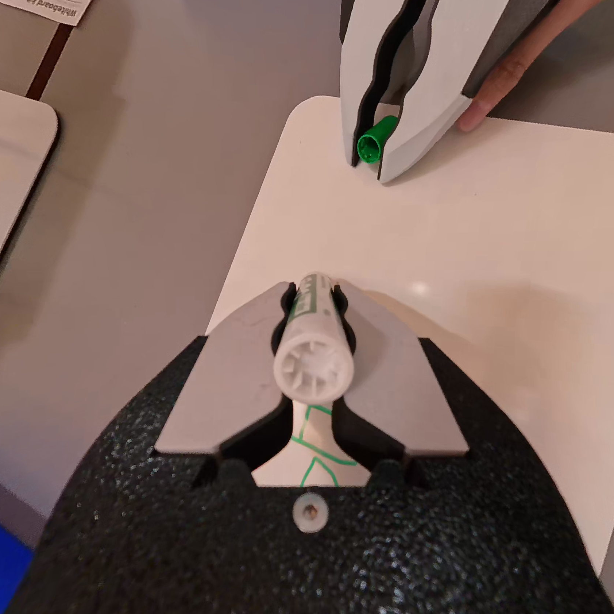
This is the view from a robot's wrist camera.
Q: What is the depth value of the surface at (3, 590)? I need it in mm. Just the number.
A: 178
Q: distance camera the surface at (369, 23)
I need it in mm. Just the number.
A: 140
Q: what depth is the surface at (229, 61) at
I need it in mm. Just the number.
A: 229
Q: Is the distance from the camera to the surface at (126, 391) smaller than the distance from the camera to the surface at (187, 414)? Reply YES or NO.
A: NO
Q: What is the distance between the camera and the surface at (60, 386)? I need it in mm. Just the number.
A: 224
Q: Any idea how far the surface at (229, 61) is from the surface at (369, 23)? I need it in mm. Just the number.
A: 136
